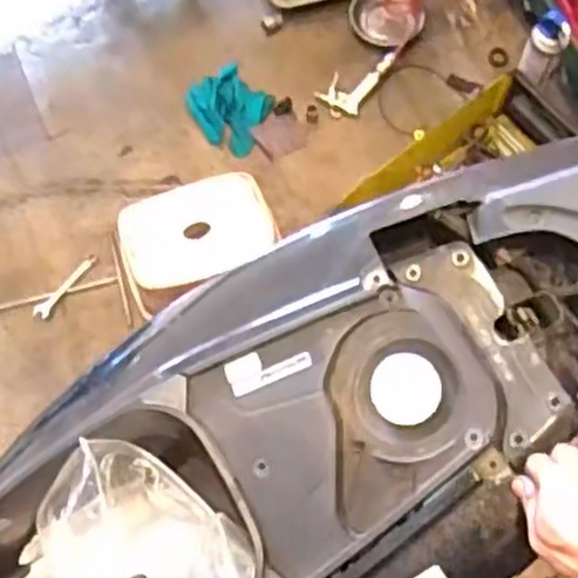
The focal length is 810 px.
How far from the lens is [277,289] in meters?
0.736

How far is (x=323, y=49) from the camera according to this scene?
5.965 ft

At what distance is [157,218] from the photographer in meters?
1.475

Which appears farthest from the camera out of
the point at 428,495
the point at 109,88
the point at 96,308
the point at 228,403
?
the point at 109,88

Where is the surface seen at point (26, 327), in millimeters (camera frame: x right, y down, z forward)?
(-505, 75, 1550)

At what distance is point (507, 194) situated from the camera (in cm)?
69.2

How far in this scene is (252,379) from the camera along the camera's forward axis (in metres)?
0.701

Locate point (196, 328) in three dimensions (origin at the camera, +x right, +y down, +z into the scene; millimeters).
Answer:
(-87, 38, 759)

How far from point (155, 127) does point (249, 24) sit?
30.8 cm

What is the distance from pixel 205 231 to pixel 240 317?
0.739m

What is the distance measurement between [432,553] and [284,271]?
0.279m

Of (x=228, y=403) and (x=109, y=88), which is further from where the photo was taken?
(x=109, y=88)

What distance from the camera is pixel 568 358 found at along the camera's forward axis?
755 mm

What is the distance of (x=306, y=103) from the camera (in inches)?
67.37

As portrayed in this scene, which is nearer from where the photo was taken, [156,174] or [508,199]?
[508,199]

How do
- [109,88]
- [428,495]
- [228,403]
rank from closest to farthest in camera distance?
1. [428,495]
2. [228,403]
3. [109,88]

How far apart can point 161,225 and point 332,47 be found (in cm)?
62.9

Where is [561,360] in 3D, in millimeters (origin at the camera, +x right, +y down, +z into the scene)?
(254, 67, 754)

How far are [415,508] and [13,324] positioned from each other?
1.121 metres

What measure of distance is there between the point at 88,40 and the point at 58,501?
4.335 feet

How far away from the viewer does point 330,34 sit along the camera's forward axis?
1.818 meters

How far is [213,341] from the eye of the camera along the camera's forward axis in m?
0.723

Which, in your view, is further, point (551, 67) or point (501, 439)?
point (551, 67)
